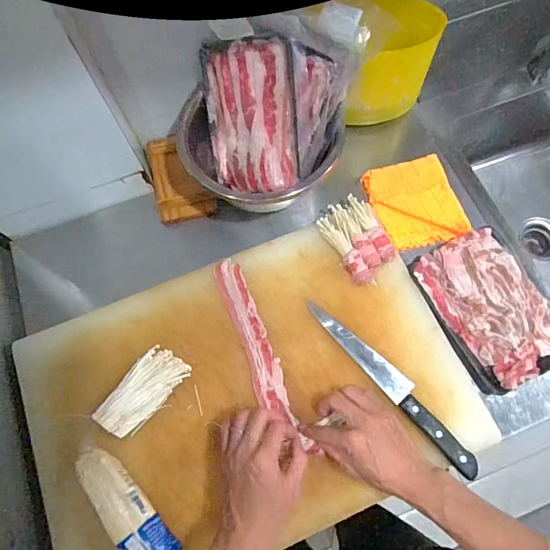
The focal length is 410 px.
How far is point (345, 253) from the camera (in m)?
0.62
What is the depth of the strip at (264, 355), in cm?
59.4
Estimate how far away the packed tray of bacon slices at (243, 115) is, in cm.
62.8
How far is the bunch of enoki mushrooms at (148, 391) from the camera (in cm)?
56.7
